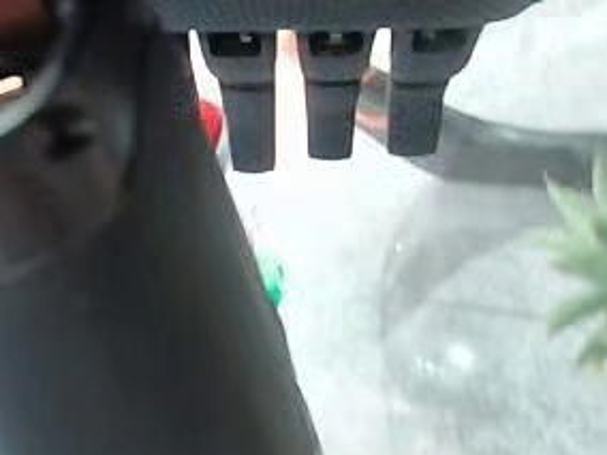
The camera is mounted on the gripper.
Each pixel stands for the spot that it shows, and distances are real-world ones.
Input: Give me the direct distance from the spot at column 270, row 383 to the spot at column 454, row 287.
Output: 34.5 cm.
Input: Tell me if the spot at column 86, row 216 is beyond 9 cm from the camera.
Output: No.
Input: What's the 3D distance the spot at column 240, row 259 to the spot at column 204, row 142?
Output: 1.5 cm.
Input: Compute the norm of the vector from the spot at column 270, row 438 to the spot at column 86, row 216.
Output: 4.2 cm.
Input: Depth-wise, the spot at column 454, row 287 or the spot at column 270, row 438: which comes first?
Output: The spot at column 270, row 438.
